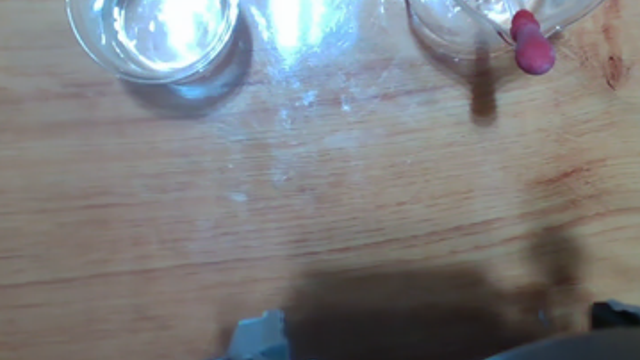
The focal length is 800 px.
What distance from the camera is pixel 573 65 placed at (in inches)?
16.83

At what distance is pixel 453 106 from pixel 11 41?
235mm

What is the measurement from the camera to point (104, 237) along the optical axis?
1.396 ft

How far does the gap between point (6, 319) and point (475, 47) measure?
0.938 ft

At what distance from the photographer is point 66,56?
0.42 metres

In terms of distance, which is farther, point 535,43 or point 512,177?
point 512,177

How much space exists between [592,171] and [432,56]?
105 mm

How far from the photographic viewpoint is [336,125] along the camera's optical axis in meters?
0.43

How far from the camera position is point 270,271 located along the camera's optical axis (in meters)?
0.43

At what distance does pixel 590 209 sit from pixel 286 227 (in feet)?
0.53

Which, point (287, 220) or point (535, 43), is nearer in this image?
point (535, 43)

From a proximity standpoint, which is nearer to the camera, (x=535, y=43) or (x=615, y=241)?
(x=535, y=43)

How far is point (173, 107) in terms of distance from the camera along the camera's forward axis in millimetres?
422

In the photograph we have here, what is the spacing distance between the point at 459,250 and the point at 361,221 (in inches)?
2.13

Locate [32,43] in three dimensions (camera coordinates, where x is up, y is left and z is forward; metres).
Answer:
(0.072, 0.151, 0.417)

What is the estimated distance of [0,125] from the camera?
420 millimetres

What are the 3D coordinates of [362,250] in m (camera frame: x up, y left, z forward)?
(-0.037, -0.023, 0.431)

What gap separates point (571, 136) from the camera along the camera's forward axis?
43.1cm

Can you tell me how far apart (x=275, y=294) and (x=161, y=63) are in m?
0.14

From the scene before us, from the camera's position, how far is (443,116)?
1.403ft

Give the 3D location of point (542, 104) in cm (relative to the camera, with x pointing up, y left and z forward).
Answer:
(4.0, -11.7, 42.9)
